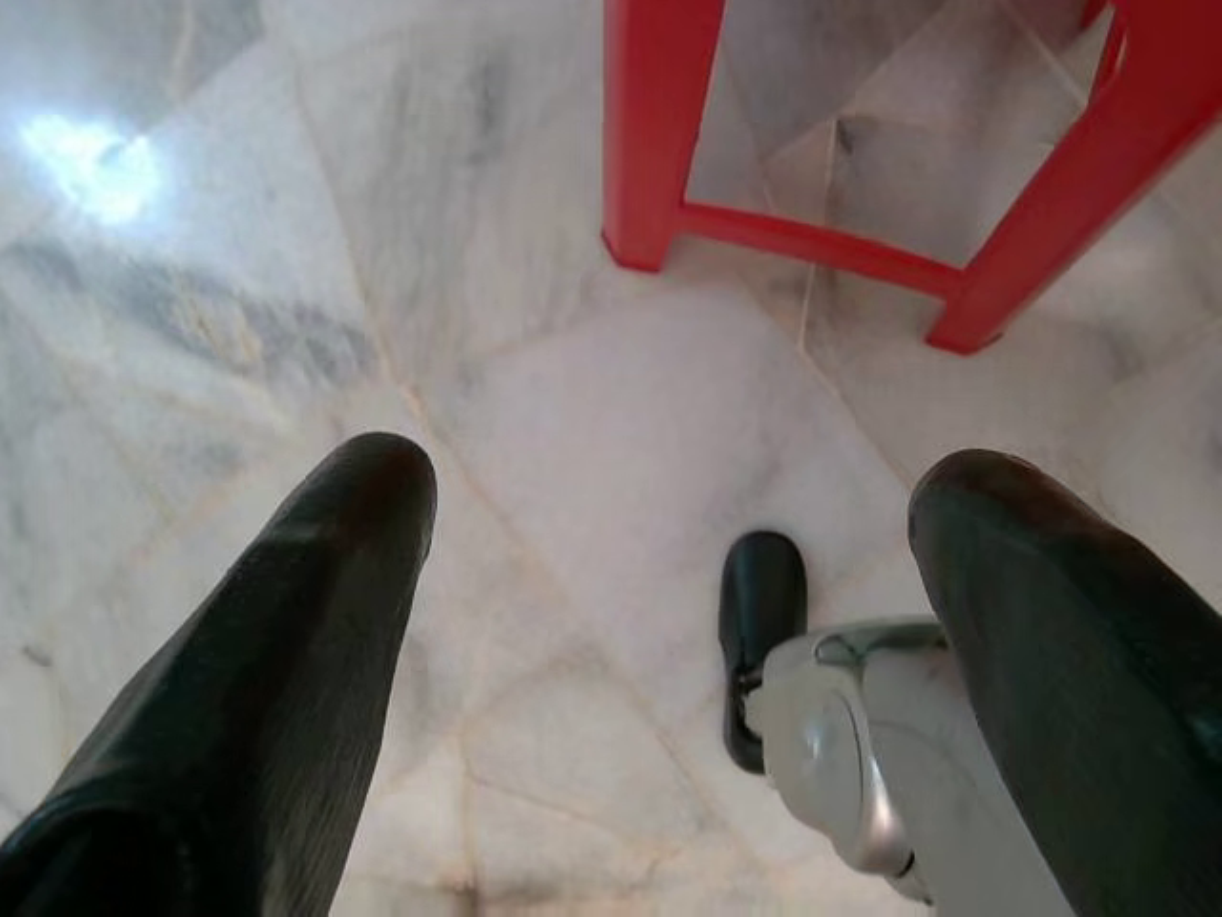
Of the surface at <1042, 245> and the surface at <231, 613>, the surface at <231, 613> is higher.
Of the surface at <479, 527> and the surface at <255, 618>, the surface at <255, 618> is higher.
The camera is 659 millimetres above the floor.
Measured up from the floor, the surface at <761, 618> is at 35 millimetres.
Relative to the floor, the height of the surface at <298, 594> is 594 millimetres.
